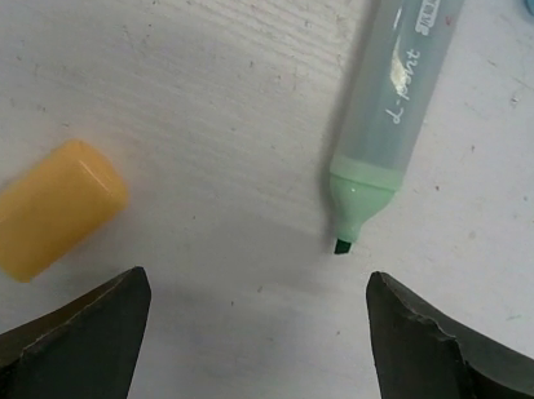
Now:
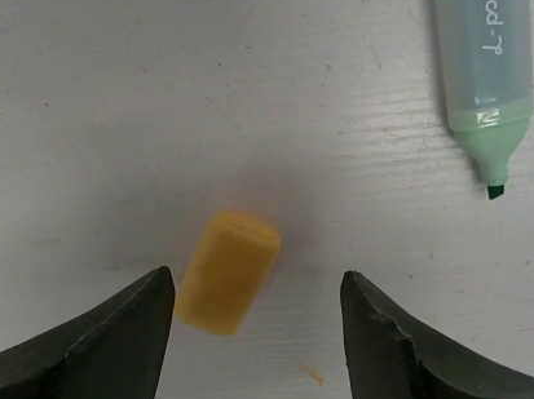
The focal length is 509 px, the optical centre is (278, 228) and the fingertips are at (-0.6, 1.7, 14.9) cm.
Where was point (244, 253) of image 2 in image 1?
[85, 196]
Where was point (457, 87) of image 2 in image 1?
[351, 133]
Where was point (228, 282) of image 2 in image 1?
[52, 219]
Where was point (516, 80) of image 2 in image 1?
[398, 153]
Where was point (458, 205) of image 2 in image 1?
[303, 249]
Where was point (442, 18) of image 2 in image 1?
[364, 72]
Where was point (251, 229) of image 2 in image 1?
[104, 175]
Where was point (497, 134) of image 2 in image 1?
[365, 193]
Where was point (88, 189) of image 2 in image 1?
out of view
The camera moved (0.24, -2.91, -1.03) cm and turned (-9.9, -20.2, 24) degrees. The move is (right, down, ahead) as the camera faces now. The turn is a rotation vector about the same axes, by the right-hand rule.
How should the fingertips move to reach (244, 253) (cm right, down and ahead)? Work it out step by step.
Match in image 1: (85, 196)
Lens distortion: small
With the camera's turn undone = (85, 196) rotated by (9.9, 20.2, -24) degrees = (253, 155)
Parallax in y = 155 - 253 = -98 px
Pixels from centre = 155 - 228 = -73 px
Depth = (focal length * move down - pixels from centre * move ahead) / parallax = (509 * (-2.91) - (-73) * (-1.03)) / (-98) = (-1481.19 - 75.19) / (-98) = -1556.38 / (-98) = 15.9 cm
Right of the camera = (x - centre x) * depth / focal length = (244 - 278) * 15.9 / 509 = -1.1 cm
Down from the camera = (y - centre y) * depth / focal length = (253 - 228) * 15.9 / 509 = 0.8 cm
Offset = (right, down, depth) - fingertips = (-1.1, 0.8, 15.9) - (-0.6, 1.7, 14.9) = (-0.5, -0.9, 1.0) cm
Between the fingers? maybe
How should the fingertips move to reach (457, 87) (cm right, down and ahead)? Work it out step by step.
Match in image 1: (351, 133)
Lens distortion: small
With the camera's turn undone = (351, 133) rotated by (9.9, 20.2, -24) degrees = (481, -43)
Parallax in y = -43 - 87 = -130 px
Pixels from centre = -43 - 228 = -271 px
Depth = (focal length * move down - pixels from centre * move ahead) / parallax = (509 * (-2.91) - (-271) * (-1.03)) / (-130) = (-1481.19 - 279.13) / (-130) = -1760.32 / (-130) = 13.5 cm
Right of the camera = (x - centre x) * depth / focal length = (457 - 278) * 13.5 / 509 = 4.7 cm
Down from the camera = (y - centre y) * depth / focal length = (87 - 228) * 13.5 / 509 = -3.7 cm
Offset = (right, down, depth) - fingertips = (4.7, -3.7, 13.5) - (-0.6, 1.7, 14.9) = (5.3, -5.4, -1.4) cm
Between the fingers? no
